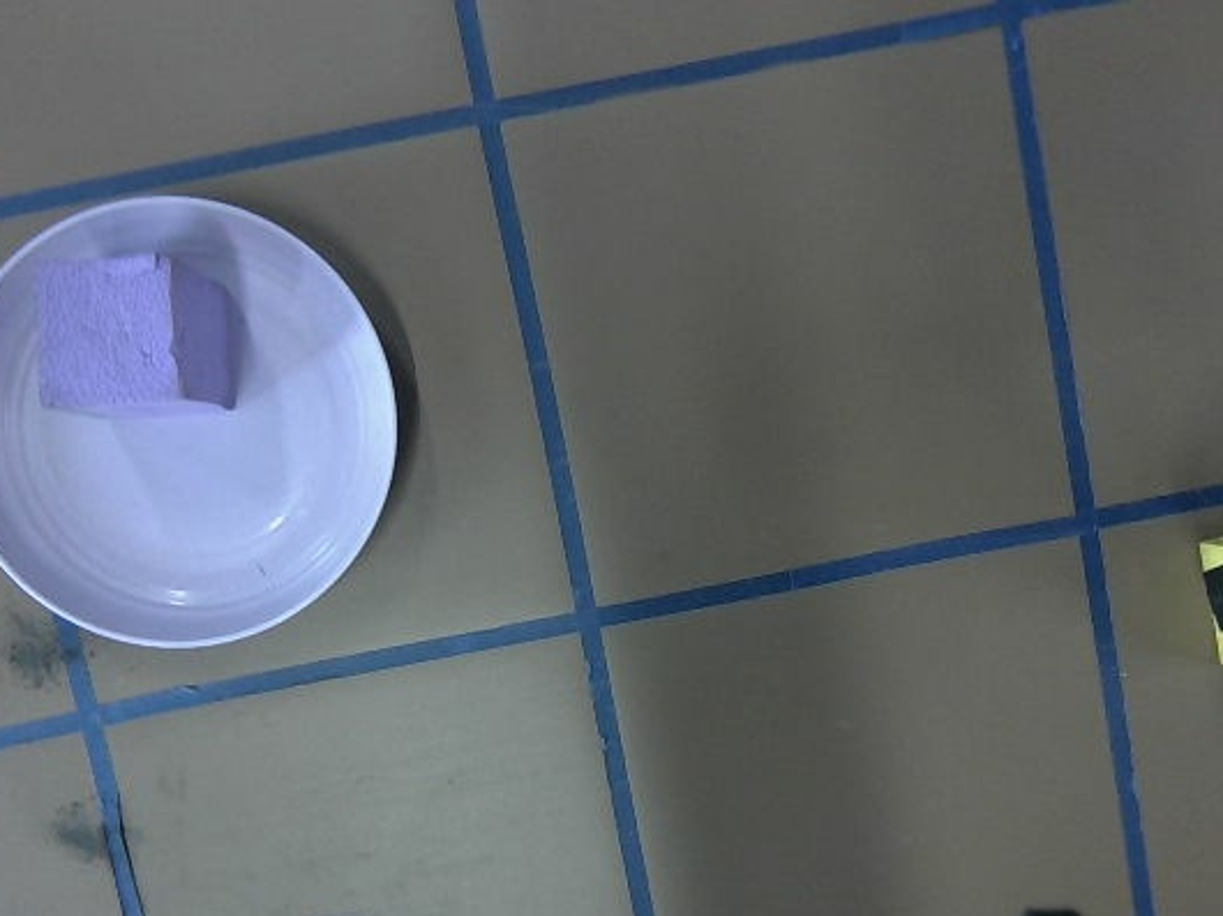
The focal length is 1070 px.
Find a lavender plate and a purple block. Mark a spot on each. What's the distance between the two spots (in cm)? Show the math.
Lavender plate: at (204, 566), depth ≈ 49.5 cm
Purple block: at (134, 335), depth ≈ 42.7 cm
Gap in the image plane ≈ 9.4 cm
Depth gap = 49.5 - 42.7 = 6.8 cm
Distance = sqrt(gap in the image plane^2 + depth gap^2) = sqrt(9.4^2 + 6.8^2) = 11.6 cm
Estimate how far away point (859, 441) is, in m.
0.499
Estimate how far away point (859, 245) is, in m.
0.492
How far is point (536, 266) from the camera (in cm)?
49.1
